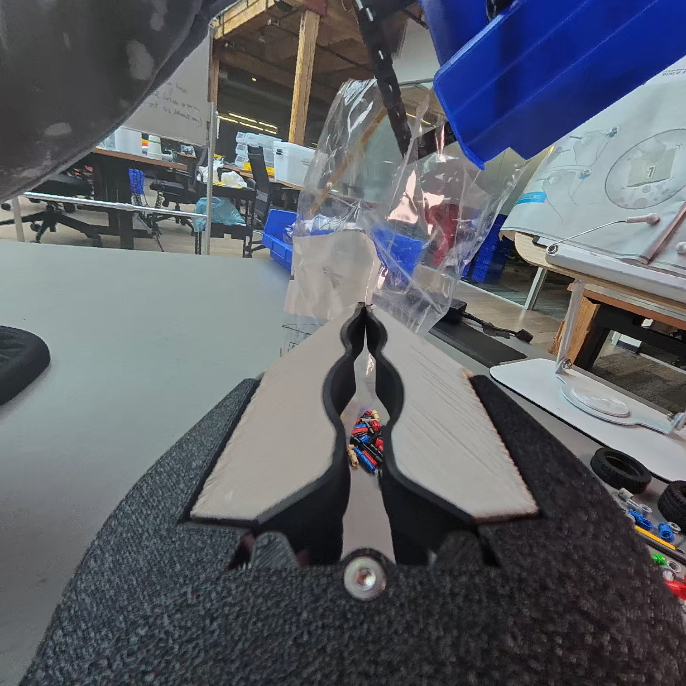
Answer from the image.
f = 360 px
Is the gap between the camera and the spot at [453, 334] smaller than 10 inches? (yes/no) no
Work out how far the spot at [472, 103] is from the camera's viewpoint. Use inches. The picture puts the spot at [472, 103] at a depth of 6.2 inches.
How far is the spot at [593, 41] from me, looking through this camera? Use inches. The camera depth at the spot at [593, 41] is 6.4 inches.
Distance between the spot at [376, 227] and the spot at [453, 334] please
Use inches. Going straight from the spot at [376, 227] to the spot at [453, 334] covers 17.8 inches.
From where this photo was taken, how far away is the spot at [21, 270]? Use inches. The camera depth at the spot at [21, 270] is 20.1 inches.
